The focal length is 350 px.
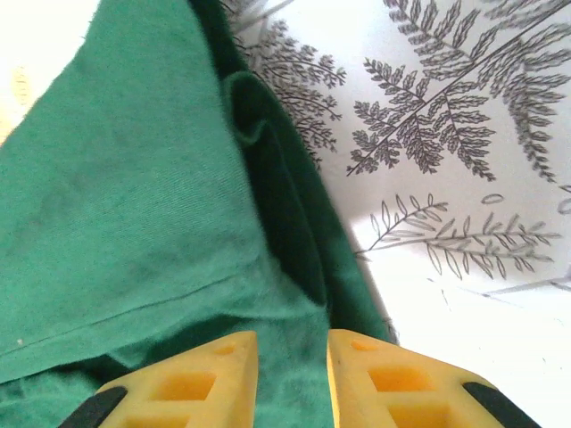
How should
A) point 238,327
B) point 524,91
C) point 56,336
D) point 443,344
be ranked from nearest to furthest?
point 524,91
point 443,344
point 238,327
point 56,336

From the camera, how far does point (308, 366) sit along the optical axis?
0.120 m

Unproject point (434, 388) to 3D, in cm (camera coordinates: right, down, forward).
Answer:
(2.7, 3.2, 6.2)

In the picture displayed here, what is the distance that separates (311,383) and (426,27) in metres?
0.118

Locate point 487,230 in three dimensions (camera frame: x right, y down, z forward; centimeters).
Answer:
(5.5, 0.5, 9.6)

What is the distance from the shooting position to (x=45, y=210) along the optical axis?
0.548ft

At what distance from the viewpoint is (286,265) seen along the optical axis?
0.118m

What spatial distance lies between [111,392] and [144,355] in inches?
4.83

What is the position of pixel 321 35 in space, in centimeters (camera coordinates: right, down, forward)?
(1.0, -5.4, 10.5)

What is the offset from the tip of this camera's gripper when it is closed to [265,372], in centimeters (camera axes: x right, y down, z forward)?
(-1.0, 2.3, 3.5)

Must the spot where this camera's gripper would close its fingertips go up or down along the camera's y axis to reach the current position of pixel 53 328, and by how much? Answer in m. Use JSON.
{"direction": "down", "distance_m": 0.027}

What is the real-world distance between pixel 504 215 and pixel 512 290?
22mm

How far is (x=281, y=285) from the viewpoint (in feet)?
0.369

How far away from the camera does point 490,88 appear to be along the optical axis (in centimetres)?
8.8

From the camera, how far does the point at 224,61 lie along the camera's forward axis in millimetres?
112

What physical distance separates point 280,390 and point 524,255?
0.307ft

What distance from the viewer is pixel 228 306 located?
127 millimetres

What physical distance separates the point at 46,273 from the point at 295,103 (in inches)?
6.02

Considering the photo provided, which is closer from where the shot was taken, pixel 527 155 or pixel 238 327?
pixel 527 155

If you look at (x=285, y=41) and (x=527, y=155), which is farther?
(x=285, y=41)

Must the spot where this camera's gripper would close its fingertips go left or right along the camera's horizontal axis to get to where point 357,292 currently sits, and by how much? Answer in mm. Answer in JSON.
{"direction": "right", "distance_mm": 22}

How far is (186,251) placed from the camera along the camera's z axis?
0.123 metres

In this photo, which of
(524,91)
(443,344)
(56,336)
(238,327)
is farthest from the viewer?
(56,336)

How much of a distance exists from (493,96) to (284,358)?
10.3 cm

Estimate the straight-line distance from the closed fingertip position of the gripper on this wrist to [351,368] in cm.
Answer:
2.7

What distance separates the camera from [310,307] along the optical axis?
112mm

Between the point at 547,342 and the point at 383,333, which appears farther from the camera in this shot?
the point at 383,333
